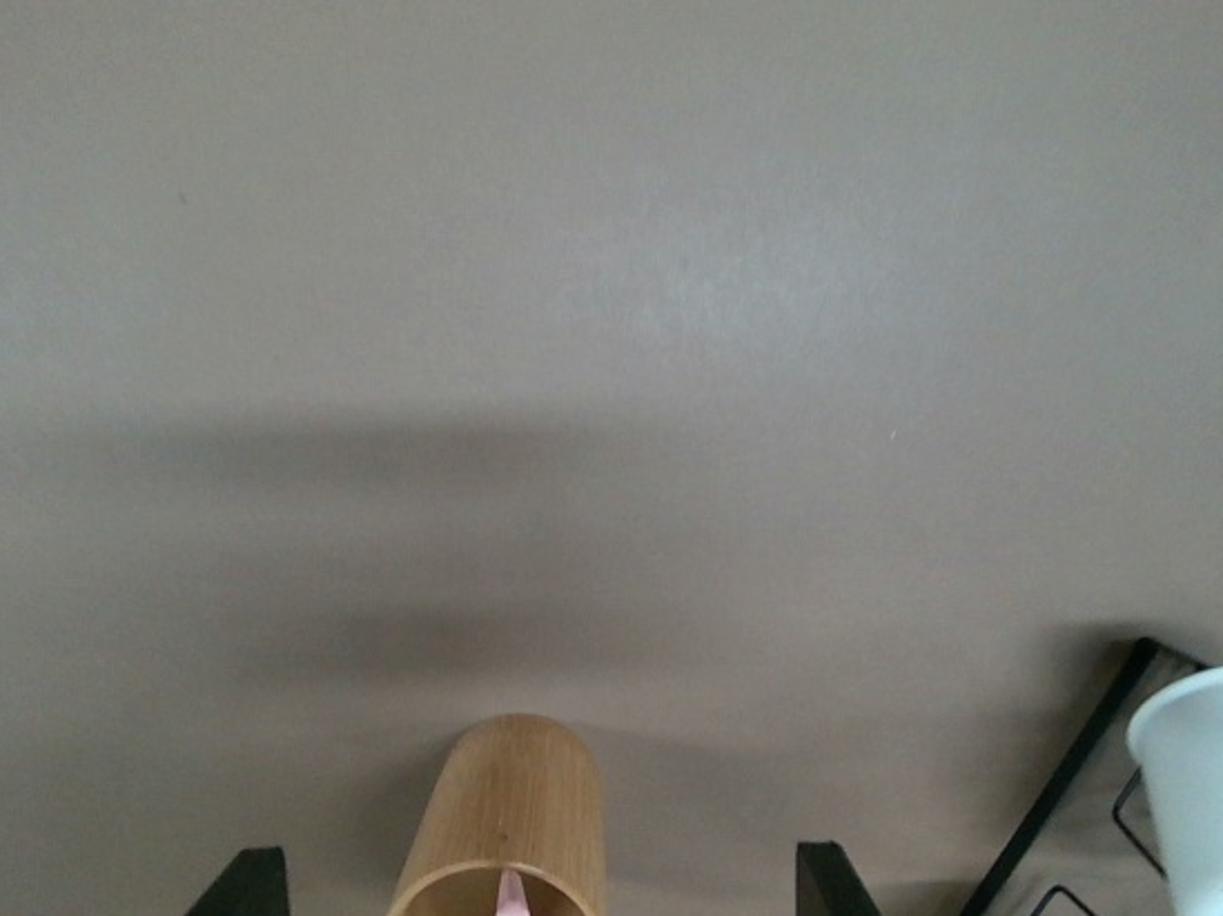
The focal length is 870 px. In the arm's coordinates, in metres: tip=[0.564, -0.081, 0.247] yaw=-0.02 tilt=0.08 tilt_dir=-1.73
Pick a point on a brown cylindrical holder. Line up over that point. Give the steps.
Brown cylindrical holder: pixel (515, 803)
Where the gripper would land: (580, 560)
Gap right in the image ≈ -0.024 m
Gap up in the image ≈ -0.079 m
Image right, in the arm's axes = (cos(yaw), sin(yaw)) = (cos(-0.02), sin(-0.02)) = (1.000, -0.020)
Image up, in the arm's axes = (-sin(yaw), cos(yaw)) = (0.020, 1.000)
Move = gap right × image right + gap up × image up = -0.024 × (1.000, -0.020) + (-0.079) × (0.020, 1.000) = (-0.026, -0.079) m
Goal = tip + move = (0.564, -0.081) + (-0.026, -0.079) = (0.538, -0.160) m
Length of the move = √((-0.026)² + (-0.079)²) = 0.083 m
Lined up to begin with (within 0.02 m)? 0.083 ≥ 0.02, so no
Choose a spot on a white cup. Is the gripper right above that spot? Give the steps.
White cup: pixel (1217, 741)
Where the gripper would land: (580, 560)
Gap right in the image ≈ 0.236 m
Gap up in the image ≈ -0.046 m
Image right, in the arm's axes = (cos(yaw), sin(yaw)) = (cos(-0.02), sin(-0.02)) = (1.000, -0.020)
Image up, in the arm's axes = (-sin(yaw), cos(yaw)) = (0.020, 1.000)
Move = gap right × image right + gap up × image up = 0.236 × (1.000, -0.020) + (-0.046) × (0.020, 1.000) = (0.235, -0.051) m
Goal = tip + move = (0.564, -0.081) + (0.235, -0.051) = (0.799, -0.132) m
Length of the move = √(0.235² + (-0.051)²) = 0.240 m
Lined up (within 0.02 m)? 0.240 ≥ 0.02, so no
